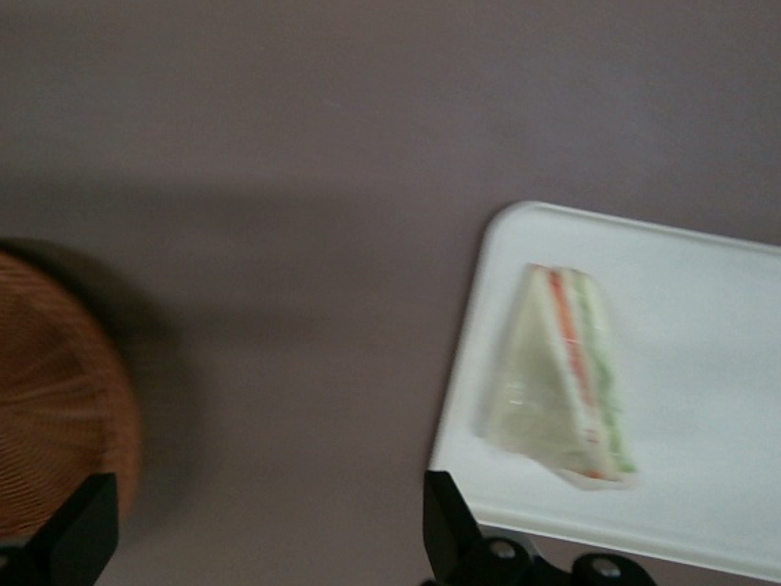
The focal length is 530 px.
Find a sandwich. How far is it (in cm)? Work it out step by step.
Pixel: (563, 378)
Endpoints: (486, 393), (612, 369)
Apparent size = sqrt((612 - 486)**2 + (393 - 369)**2) = 128 px
Physical size ~ 9.8 cm
Depth = focal length * physical size / apparent size = 530 * 9.8 / 128 = 40.6 cm
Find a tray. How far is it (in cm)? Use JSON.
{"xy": [712, 323], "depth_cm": 40.2}
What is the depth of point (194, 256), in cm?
41.5
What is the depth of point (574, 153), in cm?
38.5
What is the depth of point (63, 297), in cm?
37.8
